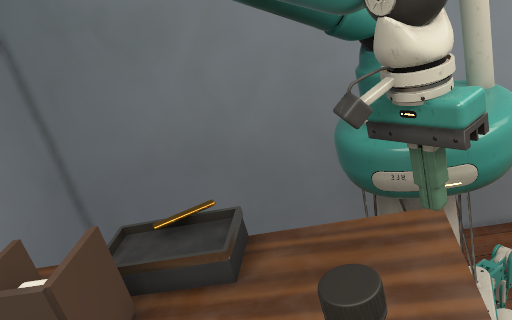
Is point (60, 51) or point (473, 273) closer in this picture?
point (473, 273)

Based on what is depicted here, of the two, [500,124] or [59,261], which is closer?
[500,124]

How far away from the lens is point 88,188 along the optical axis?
2.06 m

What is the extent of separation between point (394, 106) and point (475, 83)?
0.58m

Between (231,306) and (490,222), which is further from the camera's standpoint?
(490,222)

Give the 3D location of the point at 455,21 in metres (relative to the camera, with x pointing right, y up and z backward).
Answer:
(0.668, 0.463, -1.578)

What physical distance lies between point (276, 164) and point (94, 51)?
2.700 ft

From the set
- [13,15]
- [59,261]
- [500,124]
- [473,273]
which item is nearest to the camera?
[500,124]

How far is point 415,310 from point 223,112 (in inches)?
56.46

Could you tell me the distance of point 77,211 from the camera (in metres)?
2.09

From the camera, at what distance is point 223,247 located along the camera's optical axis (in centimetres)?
56.2

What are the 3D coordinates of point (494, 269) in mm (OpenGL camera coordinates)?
(663, -304, -1311)

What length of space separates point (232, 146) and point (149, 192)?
43.7cm

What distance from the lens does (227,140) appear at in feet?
6.15

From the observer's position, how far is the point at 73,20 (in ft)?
5.73

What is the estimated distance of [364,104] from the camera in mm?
427

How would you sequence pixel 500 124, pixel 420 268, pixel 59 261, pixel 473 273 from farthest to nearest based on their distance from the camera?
pixel 59 261 → pixel 473 273 → pixel 500 124 → pixel 420 268

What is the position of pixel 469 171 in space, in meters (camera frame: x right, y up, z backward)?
(0.374, -0.020, -0.825)

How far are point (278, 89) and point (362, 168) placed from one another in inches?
35.63

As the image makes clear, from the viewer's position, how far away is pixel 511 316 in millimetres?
1144

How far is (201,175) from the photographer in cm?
195.8

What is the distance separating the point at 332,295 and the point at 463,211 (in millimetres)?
1842

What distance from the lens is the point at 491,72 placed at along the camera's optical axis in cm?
94.6
